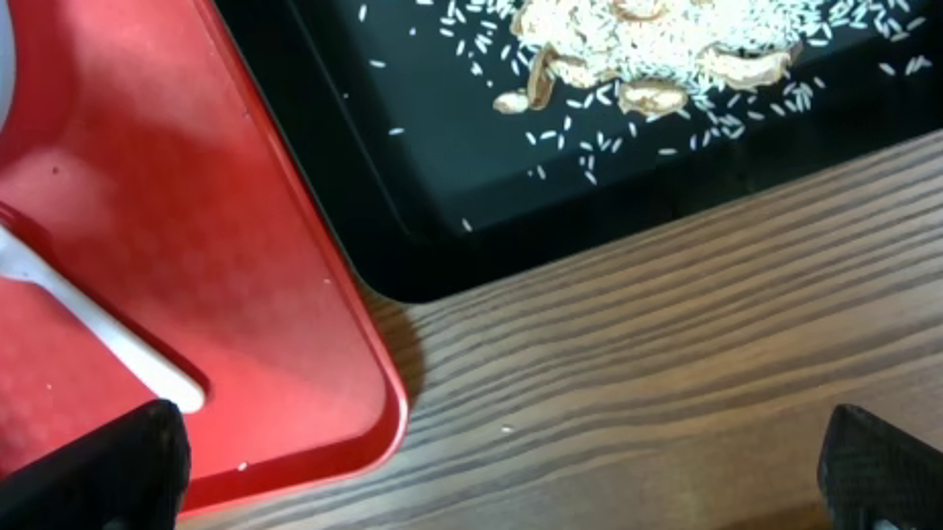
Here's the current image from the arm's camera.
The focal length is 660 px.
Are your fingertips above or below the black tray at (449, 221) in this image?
Below.

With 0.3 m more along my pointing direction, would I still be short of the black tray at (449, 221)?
No.

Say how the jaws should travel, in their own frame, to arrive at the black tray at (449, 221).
0.026 m left, 0.066 m down and 0.196 m forward.

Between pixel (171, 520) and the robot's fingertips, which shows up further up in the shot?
The robot's fingertips.

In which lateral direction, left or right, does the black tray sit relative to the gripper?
Left.

